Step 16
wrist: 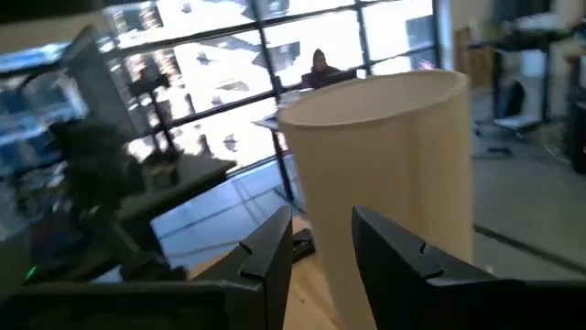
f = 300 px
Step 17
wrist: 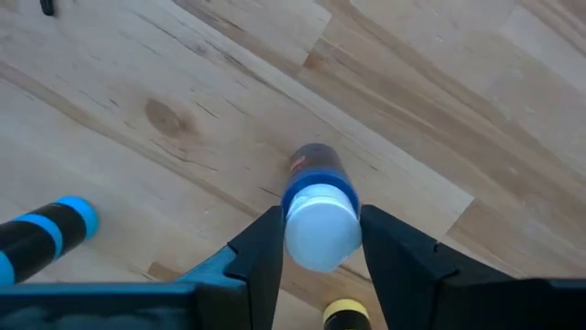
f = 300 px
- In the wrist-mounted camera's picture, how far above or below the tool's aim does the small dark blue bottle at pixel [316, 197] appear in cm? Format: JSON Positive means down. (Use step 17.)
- {"down_cm": -0.9}
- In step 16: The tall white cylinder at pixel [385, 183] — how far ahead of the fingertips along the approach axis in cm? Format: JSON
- {"estimate_cm": 9.0}
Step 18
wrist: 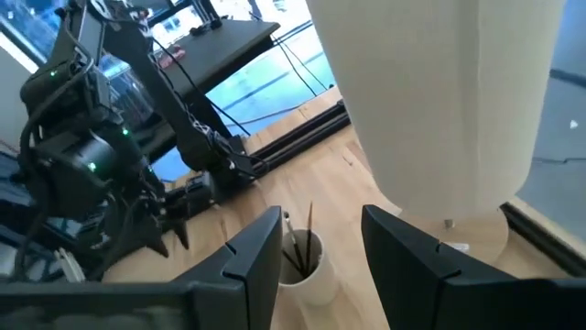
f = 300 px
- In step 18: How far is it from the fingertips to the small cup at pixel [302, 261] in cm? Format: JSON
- {"estimate_cm": 34.3}
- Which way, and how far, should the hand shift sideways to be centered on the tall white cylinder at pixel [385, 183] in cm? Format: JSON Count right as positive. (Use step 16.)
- {"right_cm": 4.8}
